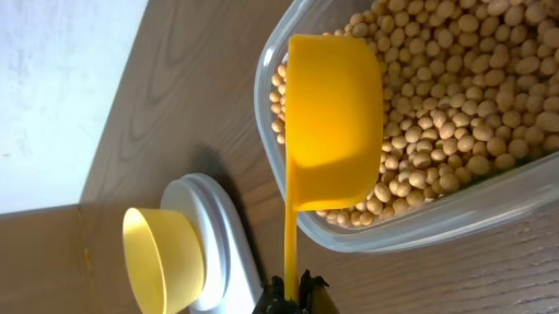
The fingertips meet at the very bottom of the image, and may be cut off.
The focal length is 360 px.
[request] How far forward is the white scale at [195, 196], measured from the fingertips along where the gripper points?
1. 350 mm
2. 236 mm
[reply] 2
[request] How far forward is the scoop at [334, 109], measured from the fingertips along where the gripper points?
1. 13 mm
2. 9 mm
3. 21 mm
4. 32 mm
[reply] 4
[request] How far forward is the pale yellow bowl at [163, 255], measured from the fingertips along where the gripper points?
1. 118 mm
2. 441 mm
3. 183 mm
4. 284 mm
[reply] 3
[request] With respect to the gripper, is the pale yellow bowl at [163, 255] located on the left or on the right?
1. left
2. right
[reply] 1
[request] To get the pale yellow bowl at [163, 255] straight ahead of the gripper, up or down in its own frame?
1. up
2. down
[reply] 2
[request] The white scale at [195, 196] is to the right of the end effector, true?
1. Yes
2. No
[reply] 2
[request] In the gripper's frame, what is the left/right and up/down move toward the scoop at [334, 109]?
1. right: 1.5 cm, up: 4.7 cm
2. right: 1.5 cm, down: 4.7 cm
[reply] 1
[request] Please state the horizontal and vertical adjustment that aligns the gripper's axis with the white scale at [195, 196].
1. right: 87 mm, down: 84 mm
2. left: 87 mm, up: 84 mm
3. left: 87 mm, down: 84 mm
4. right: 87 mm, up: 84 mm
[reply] 3
